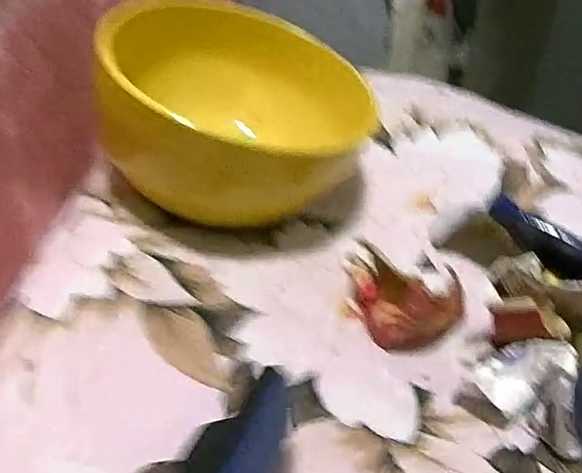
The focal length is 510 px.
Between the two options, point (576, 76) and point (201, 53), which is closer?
point (201, 53)

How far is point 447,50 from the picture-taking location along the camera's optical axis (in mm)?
1506

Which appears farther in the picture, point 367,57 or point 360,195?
point 367,57

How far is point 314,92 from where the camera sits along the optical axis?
0.911ft

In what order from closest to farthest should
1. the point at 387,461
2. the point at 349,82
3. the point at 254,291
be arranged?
the point at 387,461 < the point at 254,291 < the point at 349,82

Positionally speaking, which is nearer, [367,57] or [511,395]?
[511,395]

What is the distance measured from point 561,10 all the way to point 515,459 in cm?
104.9

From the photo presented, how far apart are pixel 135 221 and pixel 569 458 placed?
0.655 ft

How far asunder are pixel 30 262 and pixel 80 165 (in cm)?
6.8

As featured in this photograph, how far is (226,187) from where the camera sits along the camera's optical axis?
0.195 meters

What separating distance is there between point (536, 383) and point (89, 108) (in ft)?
0.816

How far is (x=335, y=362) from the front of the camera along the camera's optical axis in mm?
180

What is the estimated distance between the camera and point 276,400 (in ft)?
0.366

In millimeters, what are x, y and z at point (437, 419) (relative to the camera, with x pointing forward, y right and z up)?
(162, 49, -64)

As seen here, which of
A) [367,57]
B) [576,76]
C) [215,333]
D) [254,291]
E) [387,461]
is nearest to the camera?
[387,461]

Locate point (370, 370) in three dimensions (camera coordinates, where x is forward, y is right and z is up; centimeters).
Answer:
(17.9, 2.8, -4.9)

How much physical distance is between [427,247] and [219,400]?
133 millimetres

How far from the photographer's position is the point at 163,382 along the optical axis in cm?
16.0

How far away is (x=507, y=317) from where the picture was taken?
163 mm

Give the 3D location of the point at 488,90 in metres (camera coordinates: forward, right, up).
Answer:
(1.288, 0.534, 0.414)

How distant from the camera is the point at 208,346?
0.175 metres

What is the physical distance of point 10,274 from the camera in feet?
0.644

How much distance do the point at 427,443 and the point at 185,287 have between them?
107mm
